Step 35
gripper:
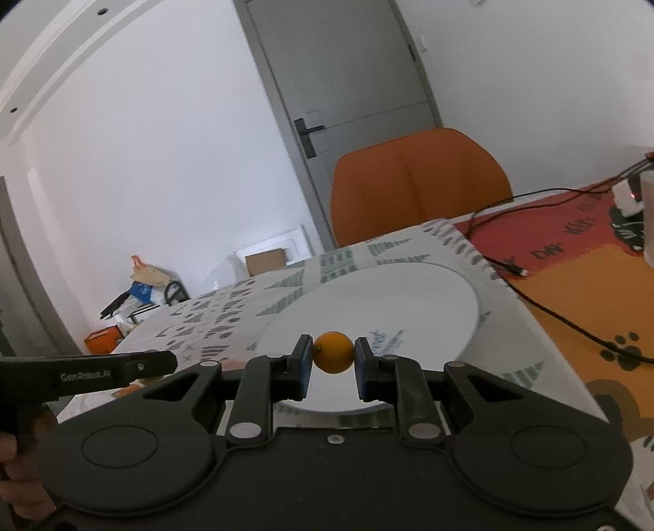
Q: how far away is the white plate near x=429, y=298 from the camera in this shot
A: 0.29 metres.
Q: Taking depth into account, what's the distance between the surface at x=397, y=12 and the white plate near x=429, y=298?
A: 1.84 metres.
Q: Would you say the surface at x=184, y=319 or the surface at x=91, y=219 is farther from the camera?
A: The surface at x=91, y=219.
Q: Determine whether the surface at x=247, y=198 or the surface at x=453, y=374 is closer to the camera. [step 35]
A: The surface at x=453, y=374.
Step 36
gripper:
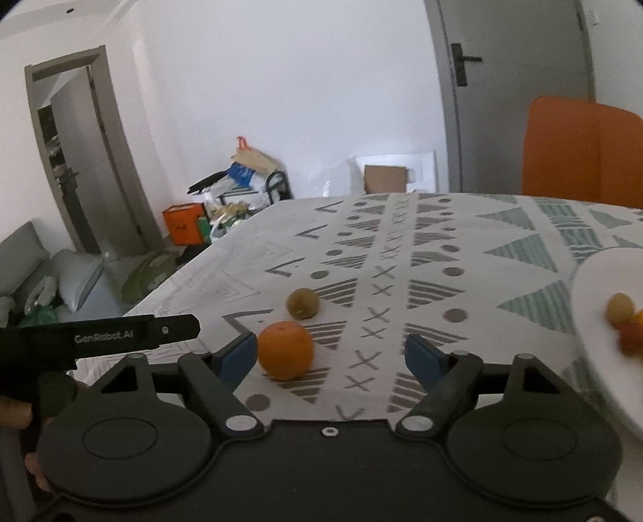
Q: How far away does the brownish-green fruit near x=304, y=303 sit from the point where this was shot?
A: 0.25 metres.
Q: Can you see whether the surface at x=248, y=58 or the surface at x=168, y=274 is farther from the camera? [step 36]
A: The surface at x=168, y=274.
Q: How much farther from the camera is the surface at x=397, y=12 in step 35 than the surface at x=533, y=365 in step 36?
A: 1.20 metres.
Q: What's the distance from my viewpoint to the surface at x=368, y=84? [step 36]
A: 1.40 metres.
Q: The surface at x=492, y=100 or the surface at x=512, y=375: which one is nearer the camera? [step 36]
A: The surface at x=512, y=375.
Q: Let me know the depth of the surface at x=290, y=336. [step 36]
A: 0.20 metres.
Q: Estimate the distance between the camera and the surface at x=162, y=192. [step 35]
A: 1.69 metres.
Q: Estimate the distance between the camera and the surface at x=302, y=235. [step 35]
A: 1.79 metres.
